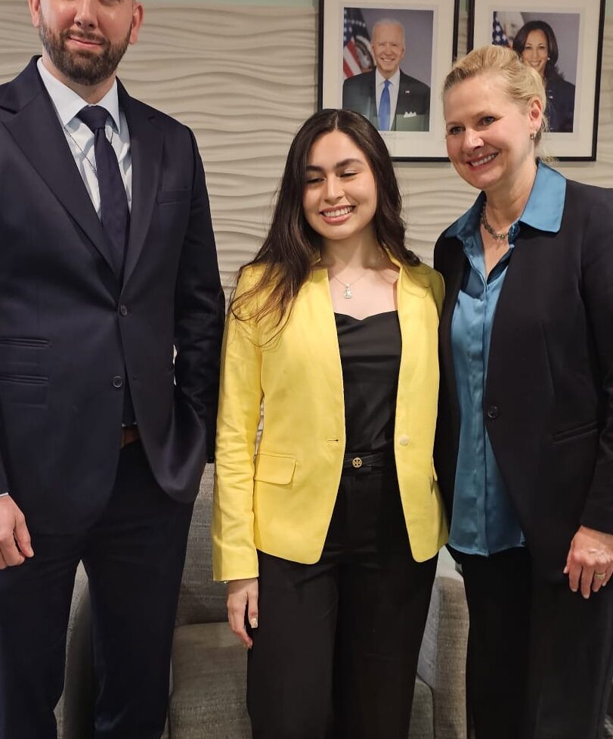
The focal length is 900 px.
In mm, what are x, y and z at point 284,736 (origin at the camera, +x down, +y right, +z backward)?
(691, -41, -1684)

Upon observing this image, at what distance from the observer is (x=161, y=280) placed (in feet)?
5.61

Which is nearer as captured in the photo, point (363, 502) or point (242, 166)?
point (363, 502)

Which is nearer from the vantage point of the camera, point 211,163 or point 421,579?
point 421,579

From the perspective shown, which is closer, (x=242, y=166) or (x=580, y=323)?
(x=580, y=323)

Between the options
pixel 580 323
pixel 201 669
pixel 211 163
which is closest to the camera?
pixel 580 323

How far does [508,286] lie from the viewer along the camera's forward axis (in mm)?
1624

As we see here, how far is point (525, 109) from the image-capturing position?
1656mm

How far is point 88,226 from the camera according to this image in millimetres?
1591

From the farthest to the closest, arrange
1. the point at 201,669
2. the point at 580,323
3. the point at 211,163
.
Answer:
the point at 211,163 > the point at 201,669 > the point at 580,323

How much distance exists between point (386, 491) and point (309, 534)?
0.54 feet

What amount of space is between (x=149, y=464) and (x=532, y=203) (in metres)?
0.86

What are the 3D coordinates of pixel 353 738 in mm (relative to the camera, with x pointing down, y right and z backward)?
(734, 93, -1780)

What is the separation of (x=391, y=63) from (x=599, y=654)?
177 cm

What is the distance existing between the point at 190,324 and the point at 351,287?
13.3 inches

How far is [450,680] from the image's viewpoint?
79.3 inches

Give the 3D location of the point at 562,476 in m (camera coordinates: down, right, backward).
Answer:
(0.19, 0.45, -1.60)

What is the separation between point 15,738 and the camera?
1.72 metres

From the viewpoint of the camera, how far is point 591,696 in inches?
64.3

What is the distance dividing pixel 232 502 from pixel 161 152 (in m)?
0.69

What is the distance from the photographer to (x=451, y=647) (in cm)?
201

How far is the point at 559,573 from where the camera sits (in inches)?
63.4

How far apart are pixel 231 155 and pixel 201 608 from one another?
51.1 inches
